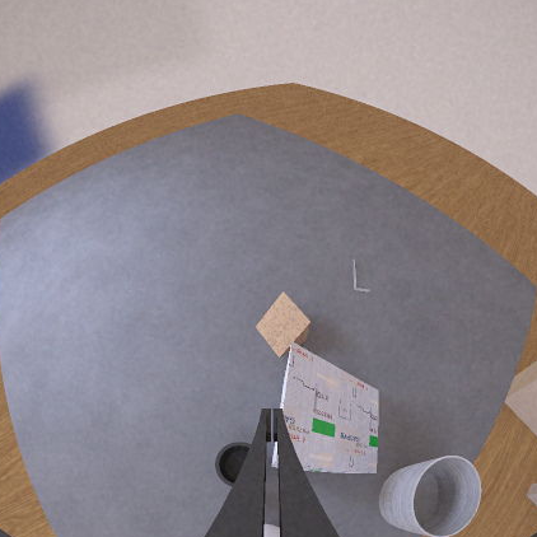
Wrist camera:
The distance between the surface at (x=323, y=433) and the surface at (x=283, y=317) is 0.14 m.
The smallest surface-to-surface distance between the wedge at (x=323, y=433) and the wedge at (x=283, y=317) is 0.03 m.
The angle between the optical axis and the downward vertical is 42°.
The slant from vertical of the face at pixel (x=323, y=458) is 49°.
